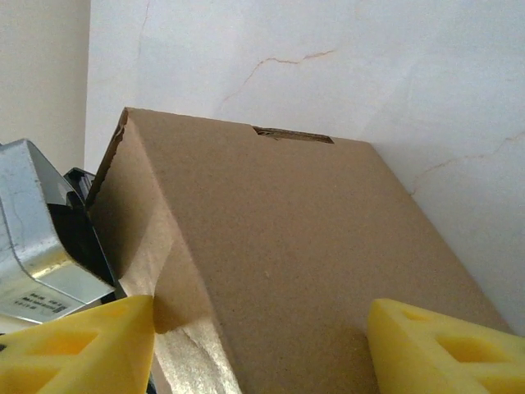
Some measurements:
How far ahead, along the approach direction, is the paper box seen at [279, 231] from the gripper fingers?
1.8 cm.
